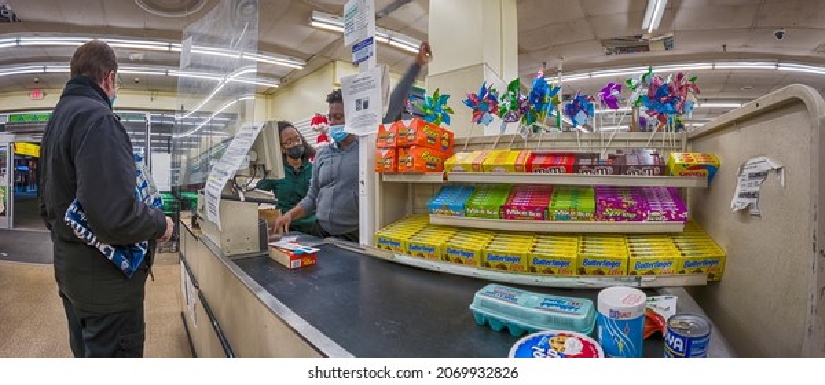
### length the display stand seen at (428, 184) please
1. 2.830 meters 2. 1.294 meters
2. 1.294 meters

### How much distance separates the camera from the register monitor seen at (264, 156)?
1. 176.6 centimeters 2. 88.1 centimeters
1. 176.6 centimeters

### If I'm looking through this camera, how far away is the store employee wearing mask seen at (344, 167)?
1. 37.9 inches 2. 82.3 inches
2. 82.3 inches

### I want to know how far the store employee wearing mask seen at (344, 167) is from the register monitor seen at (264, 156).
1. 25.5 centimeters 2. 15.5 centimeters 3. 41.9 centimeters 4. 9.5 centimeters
3. 41.9 centimeters

